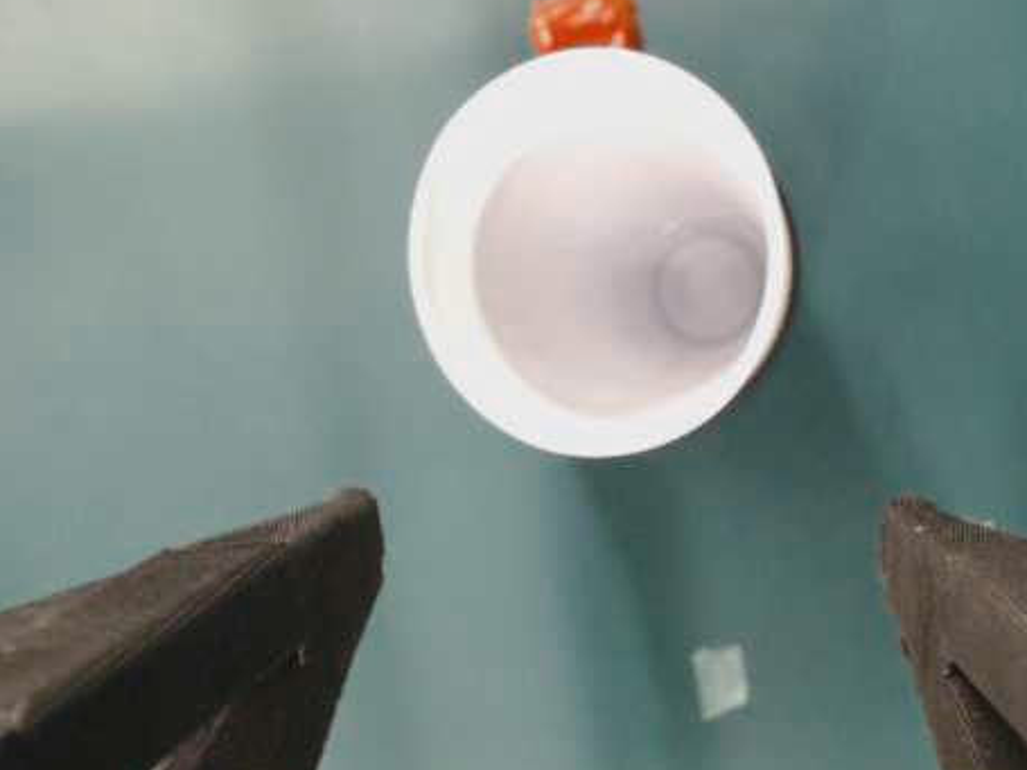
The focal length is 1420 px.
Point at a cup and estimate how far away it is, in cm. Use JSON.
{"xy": [606, 245], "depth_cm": 32.1}
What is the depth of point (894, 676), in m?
0.356
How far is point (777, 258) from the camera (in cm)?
26.6
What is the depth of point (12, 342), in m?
0.370
